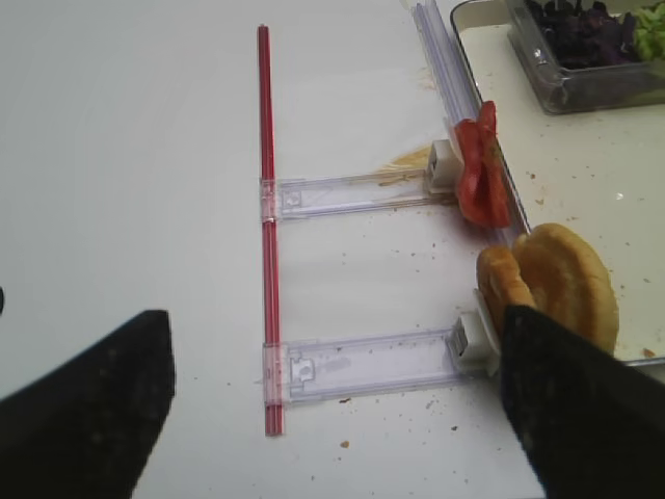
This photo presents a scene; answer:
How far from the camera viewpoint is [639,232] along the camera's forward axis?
1.230 feet

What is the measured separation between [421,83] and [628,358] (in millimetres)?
282

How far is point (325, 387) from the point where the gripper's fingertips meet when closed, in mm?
218

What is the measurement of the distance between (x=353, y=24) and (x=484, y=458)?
0.42m

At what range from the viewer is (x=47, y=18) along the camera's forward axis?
0.56 meters

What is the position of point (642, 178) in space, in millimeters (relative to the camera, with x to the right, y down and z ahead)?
(241, -37, 401)

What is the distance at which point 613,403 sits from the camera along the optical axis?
0.08 metres

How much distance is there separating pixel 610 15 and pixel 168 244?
462 millimetres

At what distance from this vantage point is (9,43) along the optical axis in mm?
533

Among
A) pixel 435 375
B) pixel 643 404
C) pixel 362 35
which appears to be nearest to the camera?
pixel 643 404

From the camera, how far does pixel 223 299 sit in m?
0.36

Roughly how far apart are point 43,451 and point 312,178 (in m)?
0.36

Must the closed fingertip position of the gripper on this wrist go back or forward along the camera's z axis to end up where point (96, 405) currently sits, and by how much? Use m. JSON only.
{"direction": "back", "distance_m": 0.035}

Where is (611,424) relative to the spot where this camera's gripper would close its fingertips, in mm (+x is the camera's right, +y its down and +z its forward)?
(40, 2, -44)

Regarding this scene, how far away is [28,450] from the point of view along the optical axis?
0.07m

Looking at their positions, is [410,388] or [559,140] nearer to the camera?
[410,388]

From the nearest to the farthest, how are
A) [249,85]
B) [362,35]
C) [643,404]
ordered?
[643,404], [249,85], [362,35]

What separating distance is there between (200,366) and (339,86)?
0.28 m

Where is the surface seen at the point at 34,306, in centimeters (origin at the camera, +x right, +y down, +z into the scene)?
(-21.3, 5.8, 36.7)

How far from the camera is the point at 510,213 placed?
1.111ft

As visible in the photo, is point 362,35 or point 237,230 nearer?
point 237,230

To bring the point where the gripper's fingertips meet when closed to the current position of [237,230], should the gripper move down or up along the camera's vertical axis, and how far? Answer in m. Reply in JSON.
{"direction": "up", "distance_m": 0.024}

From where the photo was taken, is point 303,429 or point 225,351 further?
point 225,351

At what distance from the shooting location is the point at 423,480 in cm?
29.5

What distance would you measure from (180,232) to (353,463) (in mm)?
210

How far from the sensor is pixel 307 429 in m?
0.31

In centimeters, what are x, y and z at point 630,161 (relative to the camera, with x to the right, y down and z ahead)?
(23.7, -5.1, 41.1)
